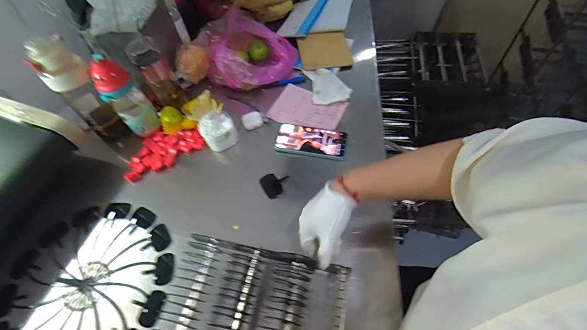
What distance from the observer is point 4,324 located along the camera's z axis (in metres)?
0.505

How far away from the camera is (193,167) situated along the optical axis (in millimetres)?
828

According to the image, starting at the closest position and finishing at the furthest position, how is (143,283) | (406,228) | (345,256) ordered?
(143,283) → (345,256) → (406,228)

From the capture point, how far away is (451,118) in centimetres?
137.3

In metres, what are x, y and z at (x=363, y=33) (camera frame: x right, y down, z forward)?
(0.217, -0.408, 0.885)

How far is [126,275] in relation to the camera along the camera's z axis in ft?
1.768

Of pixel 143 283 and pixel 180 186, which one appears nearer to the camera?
pixel 143 283

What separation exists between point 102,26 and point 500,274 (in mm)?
810

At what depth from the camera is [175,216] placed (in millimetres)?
828

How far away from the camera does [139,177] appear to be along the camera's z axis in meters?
0.654

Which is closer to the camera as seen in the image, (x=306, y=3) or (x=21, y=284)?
(x=21, y=284)

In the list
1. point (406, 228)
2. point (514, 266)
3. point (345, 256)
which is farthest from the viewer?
point (406, 228)

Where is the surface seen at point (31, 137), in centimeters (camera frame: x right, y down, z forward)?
(-53.2, -5.6, 57.8)

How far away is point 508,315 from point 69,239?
2.409 feet

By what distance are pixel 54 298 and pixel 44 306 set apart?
20 millimetres

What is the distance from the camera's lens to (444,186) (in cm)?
40.5

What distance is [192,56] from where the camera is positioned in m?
0.754

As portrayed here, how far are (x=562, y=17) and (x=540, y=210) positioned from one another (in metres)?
1.272

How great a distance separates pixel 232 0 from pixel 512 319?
0.989 m

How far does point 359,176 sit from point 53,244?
2.082ft

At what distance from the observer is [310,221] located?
436mm

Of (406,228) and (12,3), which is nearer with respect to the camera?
(12,3)

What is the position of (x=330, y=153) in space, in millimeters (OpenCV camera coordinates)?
(82, -25, 630)
